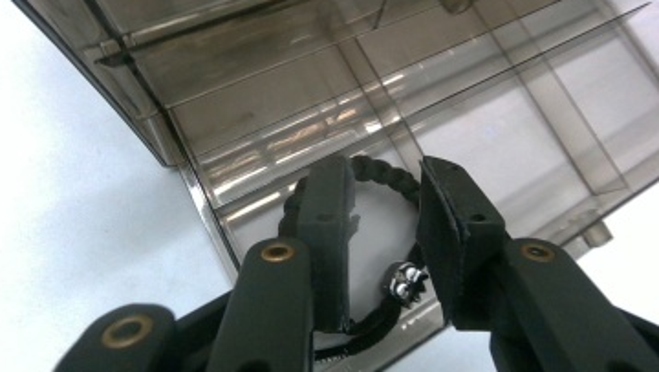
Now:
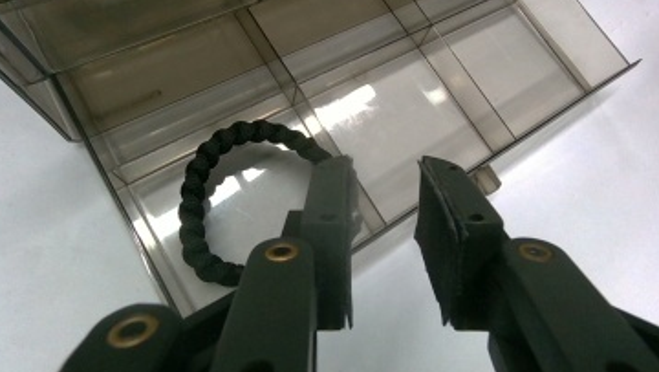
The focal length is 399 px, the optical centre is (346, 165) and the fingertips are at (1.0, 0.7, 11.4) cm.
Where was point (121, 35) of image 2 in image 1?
[236, 70]
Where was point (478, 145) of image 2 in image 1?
[577, 184]
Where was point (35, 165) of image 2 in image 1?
[130, 189]
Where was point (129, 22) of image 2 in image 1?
[243, 57]
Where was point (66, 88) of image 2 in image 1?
[173, 118]
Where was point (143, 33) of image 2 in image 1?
[252, 66]
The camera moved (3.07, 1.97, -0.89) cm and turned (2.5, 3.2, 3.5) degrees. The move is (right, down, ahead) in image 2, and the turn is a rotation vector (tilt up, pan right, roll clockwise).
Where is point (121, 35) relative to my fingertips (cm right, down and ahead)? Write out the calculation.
Match in image 1: (236, 70)
Lens distortion: small
Corrected for the turn = (236, 70) rotated by (-2.5, -3.2, -3.5) degrees = (208, 94)
Shift in x = 208 − 121 = 87 px
Pixels from centre = 208 − 346 = -138 px
Depth = (focal length × move right − pixels from centre × move ahead) ÷ shift = (399 × 3.07 − (-138) × (-0.89)) ÷ 87 = (1224.93 − 122.82) ÷ 87 = 1102.11 ÷ 87 = 12.7 cm
Right of the camera = (x − centre x) × depth ÷ focal length = (121 − 346) × 12.7 ÷ 399 = -7.2 cm
Down from the camera = (y − centre y) × depth ÷ focal length = (35 − 165) × 12.7 ÷ 399 = -4.1 cm
Offset = (right, down, depth) − fingertips = (-7.2, -4.1, 12.7) − (1.0, 0.7, 11.4) = (-8.2, -4.8, 1.3) cm
Between the fingers? no
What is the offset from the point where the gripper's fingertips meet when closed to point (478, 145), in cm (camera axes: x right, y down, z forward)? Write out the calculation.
Match in image 1: (577, 184)
Lens distortion: small
Corrected for the turn = (577, 184) rotated by (-2.5, -3.2, -3.5) degrees = (550, 188)
Shift in x = 550 − 478 = 72 px
Pixels from centre = 550 − 346 = 204 px
Depth = (focal length × move right − pixels from centre × move ahead) ÷ shift = (399 × 3.07 − 204 × (-0.89)) ÷ 72 = (1224.93 − (-181.56)) ÷ 72 = 1406.49 ÷ 72 = 19.5 cm
Right of the camera = (x − centre x) × depth ÷ focal length = (478 − 346) × 19.5 ÷ 399 = 6.5 cm
Down from the camera = (y − centre y) × depth ÷ focal length = (145 − 165) × 19.5 ÷ 399 = -1.0 cm
Offset = (right, down, depth) − fingertips = (6.5, -1.0, 19.5) − (1.0, 0.7, 11.4) = (5.5, -1.7, 8.1) cm
Between the fingers? no
